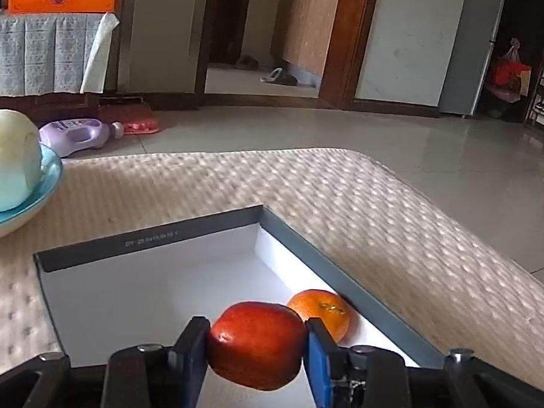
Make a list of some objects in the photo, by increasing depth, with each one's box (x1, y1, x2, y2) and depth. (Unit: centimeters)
1. orange fruit: [287, 289, 355, 343]; 26.0 cm
2. purple plastic bottle: [39, 119, 124, 158]; 148.2 cm

